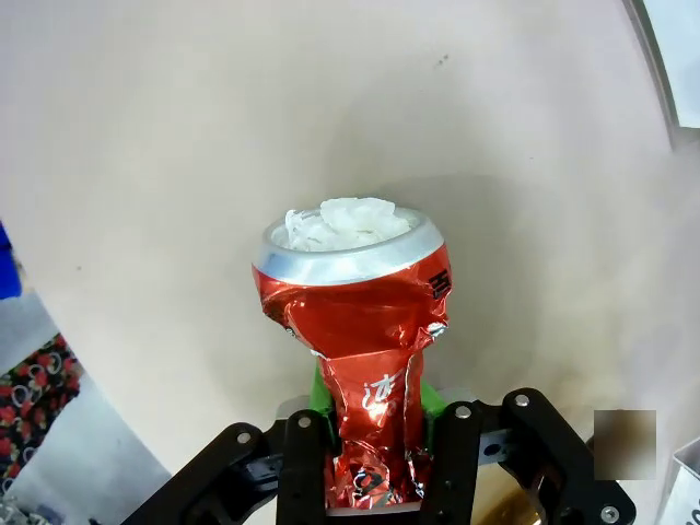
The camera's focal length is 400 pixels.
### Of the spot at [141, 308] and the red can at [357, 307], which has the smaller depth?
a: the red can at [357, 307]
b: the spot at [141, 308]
a

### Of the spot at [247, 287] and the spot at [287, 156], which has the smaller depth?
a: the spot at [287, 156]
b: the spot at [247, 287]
a

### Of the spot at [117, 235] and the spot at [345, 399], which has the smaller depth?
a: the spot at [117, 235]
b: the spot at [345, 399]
b

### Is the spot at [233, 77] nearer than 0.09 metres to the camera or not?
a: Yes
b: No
b

